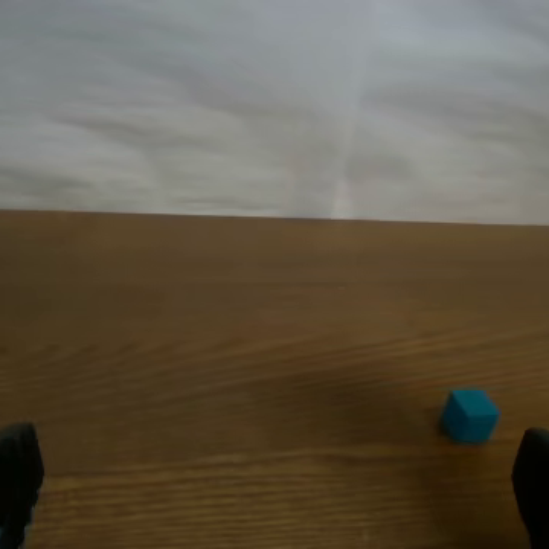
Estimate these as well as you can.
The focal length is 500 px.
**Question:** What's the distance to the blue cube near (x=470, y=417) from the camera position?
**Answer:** 33.8 centimetres

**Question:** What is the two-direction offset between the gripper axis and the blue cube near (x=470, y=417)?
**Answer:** 12.4 centimetres to the right, 16.3 centimetres down

